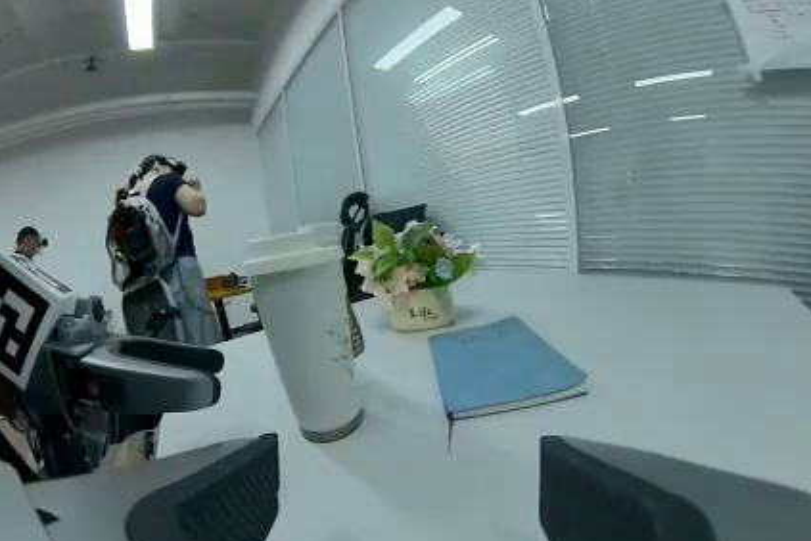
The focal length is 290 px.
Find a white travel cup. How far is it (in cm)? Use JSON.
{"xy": [296, 279], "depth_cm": 22.0}
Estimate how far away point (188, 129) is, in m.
2.756
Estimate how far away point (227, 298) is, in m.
1.793
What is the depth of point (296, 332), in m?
0.232
